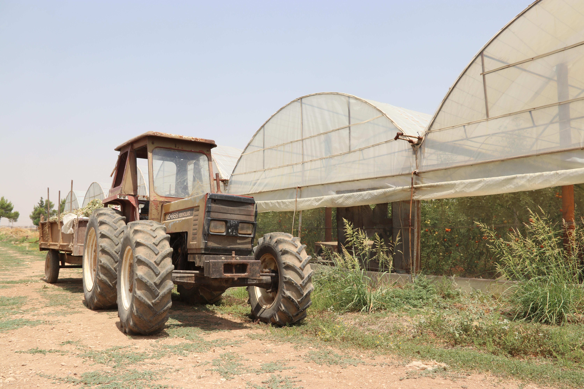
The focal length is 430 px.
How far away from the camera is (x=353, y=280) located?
288 inches

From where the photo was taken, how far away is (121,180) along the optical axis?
8031mm

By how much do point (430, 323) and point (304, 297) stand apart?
1.72 meters

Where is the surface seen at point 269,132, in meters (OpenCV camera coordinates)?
(-0.72, -2.03, 14.02)

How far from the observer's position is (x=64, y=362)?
420 cm

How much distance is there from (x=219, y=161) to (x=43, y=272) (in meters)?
9.27

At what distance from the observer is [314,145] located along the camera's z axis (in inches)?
486

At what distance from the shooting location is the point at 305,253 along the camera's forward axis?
20.7ft

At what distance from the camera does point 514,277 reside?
772cm

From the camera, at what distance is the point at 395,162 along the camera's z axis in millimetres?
10039

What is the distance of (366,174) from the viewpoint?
35.0 feet

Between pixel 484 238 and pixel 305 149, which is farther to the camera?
pixel 305 149

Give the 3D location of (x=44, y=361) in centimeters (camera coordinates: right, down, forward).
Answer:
(-243, 165, 422)

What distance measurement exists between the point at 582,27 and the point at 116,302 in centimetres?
921

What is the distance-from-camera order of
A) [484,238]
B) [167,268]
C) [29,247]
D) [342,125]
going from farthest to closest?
[29,247]
[342,125]
[484,238]
[167,268]

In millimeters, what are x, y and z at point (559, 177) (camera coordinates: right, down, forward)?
(4508, -295, 7246)

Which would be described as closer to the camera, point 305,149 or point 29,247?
point 305,149

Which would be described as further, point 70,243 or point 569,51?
point 70,243

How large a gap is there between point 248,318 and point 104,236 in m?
2.63

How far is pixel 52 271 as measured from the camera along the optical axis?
10.4 m

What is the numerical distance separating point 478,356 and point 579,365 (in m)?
0.94

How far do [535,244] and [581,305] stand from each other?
7.86 feet

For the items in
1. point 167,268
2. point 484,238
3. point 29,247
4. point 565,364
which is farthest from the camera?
point 29,247
